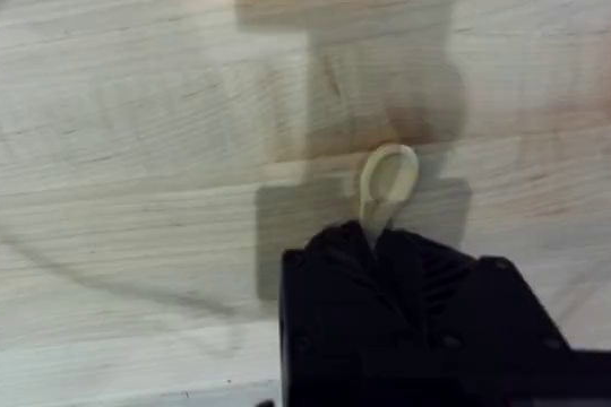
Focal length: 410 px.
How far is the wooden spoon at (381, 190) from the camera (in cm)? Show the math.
Actual span ≈ 2.4 cm
Endpoints: (358, 178), (403, 203)
Span in the image = √((403 − 358)² + (203 − 178)²) = 51 px
Distance = focal length × actual span ÷ span in the image = 410 × 2.4 ÷ 51 = 19.3 cm
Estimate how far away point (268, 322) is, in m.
0.23
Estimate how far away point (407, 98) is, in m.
0.18
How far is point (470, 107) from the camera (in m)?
0.19
